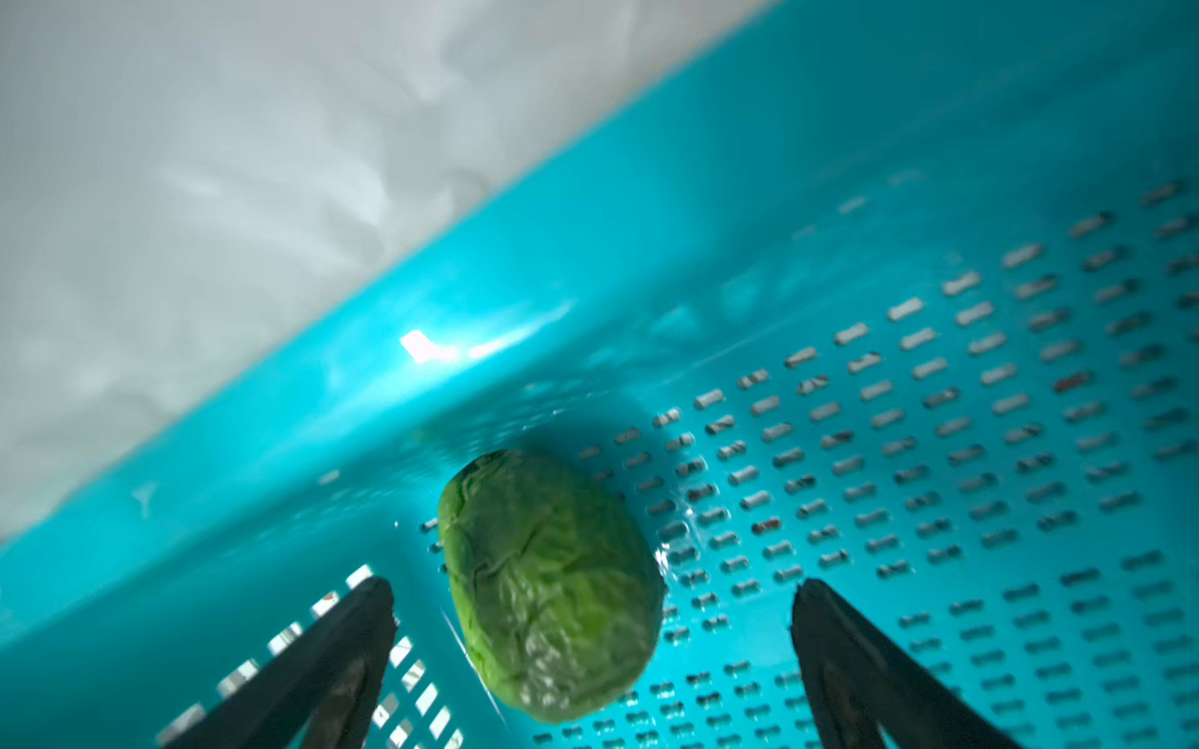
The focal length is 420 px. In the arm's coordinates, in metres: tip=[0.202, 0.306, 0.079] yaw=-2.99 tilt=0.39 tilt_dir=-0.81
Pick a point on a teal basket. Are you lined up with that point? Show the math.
Teal basket: pixel (834, 303)
Where the gripper would land: (615, 524)
Error right in the picture: about 0.062 m
Error up in the picture: about 0.062 m
Picture right, in the arm's axes = (cos(yaw), sin(yaw)) = (cos(-2.99), sin(-2.99)) = (-0.989, -0.151)
Picture up, in the arm's axes = (-sin(yaw), cos(yaw)) = (0.151, -0.989)
Move = error right * picture right + error up * picture up = 0.062 * (-0.989, -0.151) + 0.062 * (0.151, -0.989) = (-0.052, -0.071) m
Target = tip + move = (0.202, 0.306) + (-0.052, -0.071) = (0.150, 0.235) m
Distance to move = sqrt((-0.052)^2 + (-0.071)^2) = 0.088 m
Lined up (within 0.02 m)? 0.088 >= 0.02, so no
